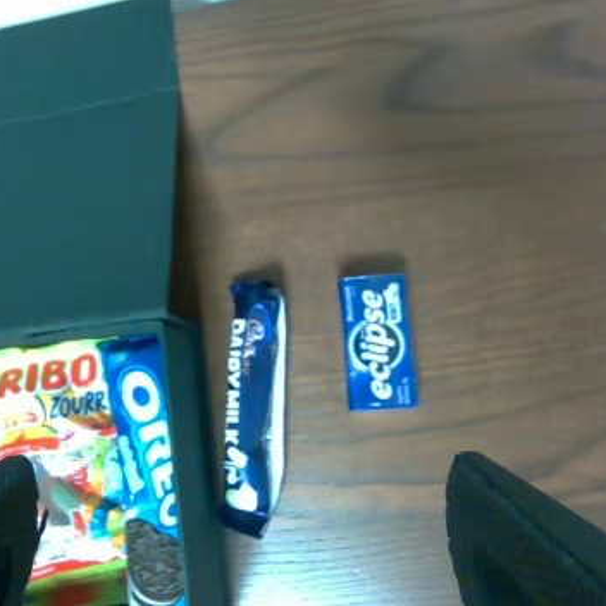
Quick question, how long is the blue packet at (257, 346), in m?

About 0.146 m.

